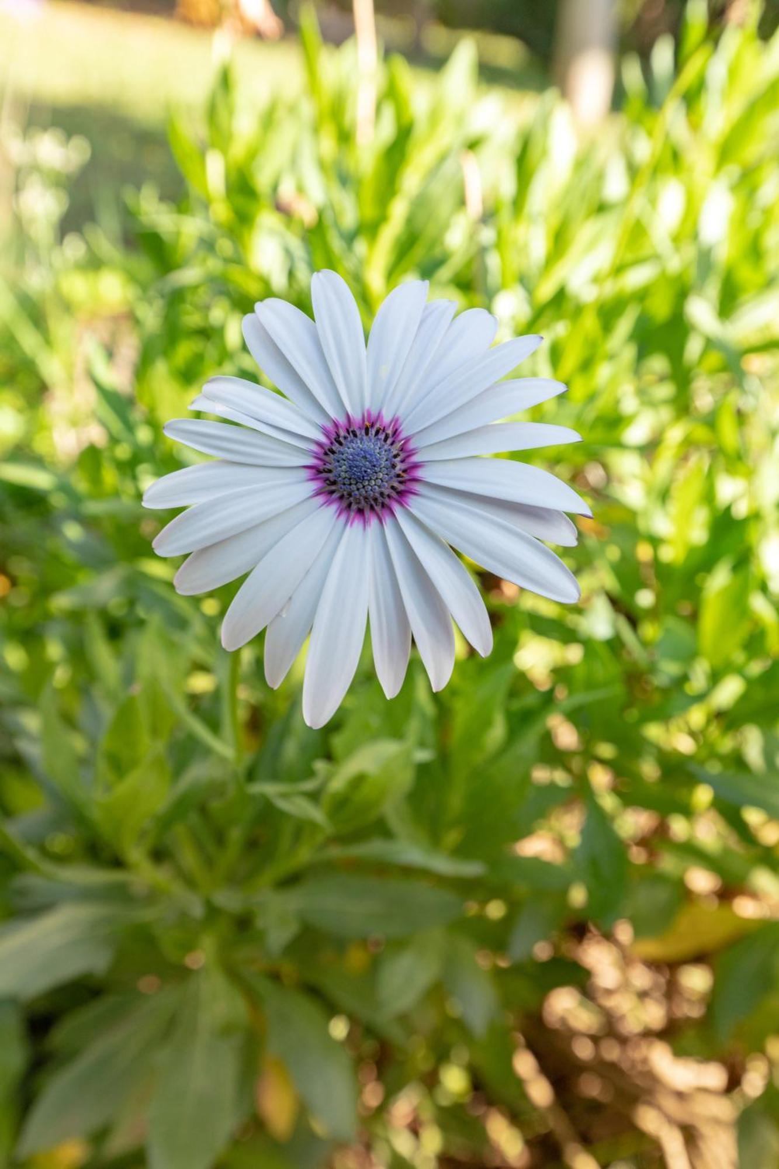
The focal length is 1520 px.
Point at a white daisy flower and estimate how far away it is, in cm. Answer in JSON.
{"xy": [365, 488], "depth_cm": 22.3}
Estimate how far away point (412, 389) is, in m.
0.23
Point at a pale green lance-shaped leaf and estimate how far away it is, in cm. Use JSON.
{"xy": [372, 905], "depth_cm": 36.5}
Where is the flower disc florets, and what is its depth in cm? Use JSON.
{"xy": [365, 466], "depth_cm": 22.2}
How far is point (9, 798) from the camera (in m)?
0.46
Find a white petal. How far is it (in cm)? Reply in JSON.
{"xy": [338, 628], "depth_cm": 21.6}
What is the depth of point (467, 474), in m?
0.22
